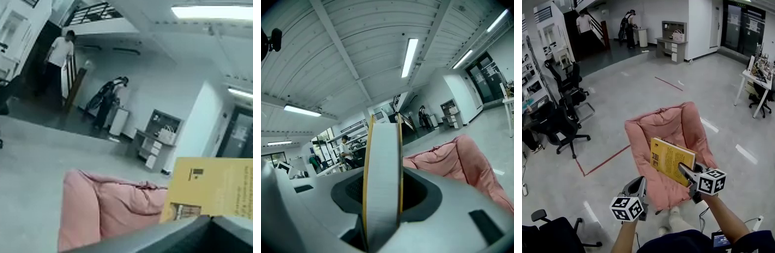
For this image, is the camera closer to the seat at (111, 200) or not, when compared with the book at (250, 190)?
No
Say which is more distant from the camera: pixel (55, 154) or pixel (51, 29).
Pixel (51, 29)
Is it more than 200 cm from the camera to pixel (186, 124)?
Yes
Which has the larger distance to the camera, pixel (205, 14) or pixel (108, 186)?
Pixel (205, 14)
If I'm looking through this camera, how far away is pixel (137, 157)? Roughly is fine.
Around 437 cm
